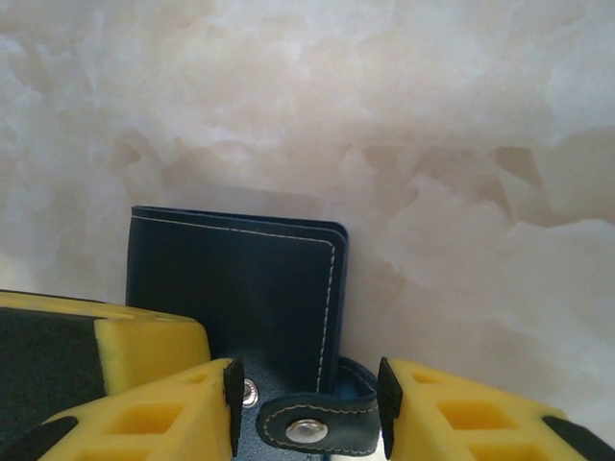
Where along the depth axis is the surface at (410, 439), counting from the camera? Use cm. 6.9
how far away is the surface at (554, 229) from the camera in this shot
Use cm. 10.0
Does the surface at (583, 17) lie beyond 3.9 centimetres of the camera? yes
